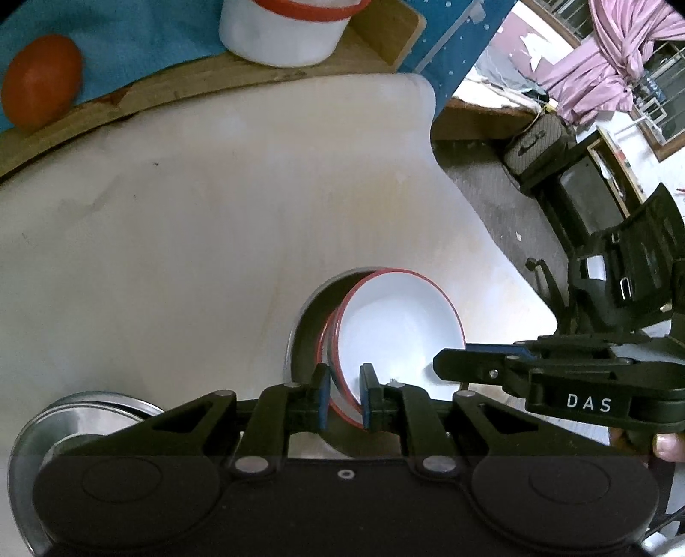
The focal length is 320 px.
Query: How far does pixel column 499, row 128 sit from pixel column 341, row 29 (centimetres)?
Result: 180.3
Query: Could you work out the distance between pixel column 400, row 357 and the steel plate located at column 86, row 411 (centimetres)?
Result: 20.5
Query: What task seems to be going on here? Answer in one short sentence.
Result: A gripper seems to be picking up or placing a red-rimmed white bowl among other dishes.
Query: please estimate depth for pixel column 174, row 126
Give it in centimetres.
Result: 21.4
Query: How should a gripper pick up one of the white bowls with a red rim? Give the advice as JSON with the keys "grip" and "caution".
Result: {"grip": "pinch the rim with one finger inside and one outside", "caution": "lift slowly and keep it level so it does not knock other dishes"}
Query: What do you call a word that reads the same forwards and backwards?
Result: A palindrome
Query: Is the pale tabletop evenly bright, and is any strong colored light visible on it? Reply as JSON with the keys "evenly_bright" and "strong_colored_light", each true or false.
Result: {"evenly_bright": true, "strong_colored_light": false}
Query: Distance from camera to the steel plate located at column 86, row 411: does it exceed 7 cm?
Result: Yep.
